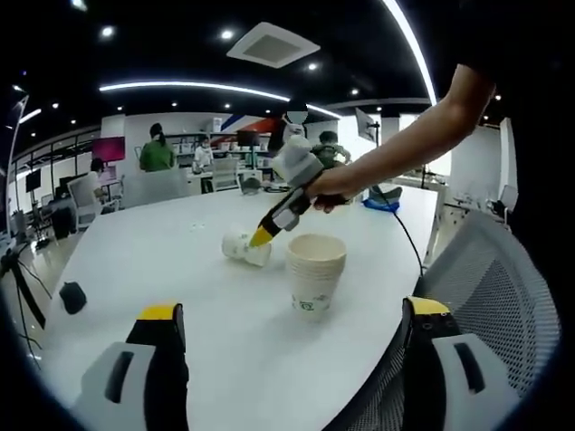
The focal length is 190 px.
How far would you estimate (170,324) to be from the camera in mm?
70

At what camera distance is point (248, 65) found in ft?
9.341

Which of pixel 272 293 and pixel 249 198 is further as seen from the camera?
pixel 249 198

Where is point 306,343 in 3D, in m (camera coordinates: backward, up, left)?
(-0.197, -0.159, -0.023)

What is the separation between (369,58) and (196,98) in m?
4.390

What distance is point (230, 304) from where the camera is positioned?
0.868 feet

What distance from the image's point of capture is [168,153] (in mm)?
2055

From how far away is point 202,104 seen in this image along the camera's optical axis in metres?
4.559

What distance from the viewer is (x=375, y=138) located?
222.8cm

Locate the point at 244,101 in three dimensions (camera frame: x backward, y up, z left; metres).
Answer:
(-5.026, 3.482, 1.324)

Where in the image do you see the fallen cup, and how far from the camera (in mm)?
(244, 246), 359 mm

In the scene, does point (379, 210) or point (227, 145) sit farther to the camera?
point (227, 145)

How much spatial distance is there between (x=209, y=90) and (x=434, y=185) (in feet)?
18.132

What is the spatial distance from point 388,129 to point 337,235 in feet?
19.963

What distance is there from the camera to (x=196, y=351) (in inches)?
6.70

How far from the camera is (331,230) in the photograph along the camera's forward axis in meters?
0.569

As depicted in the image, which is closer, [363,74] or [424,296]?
[424,296]

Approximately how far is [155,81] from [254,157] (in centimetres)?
299.7
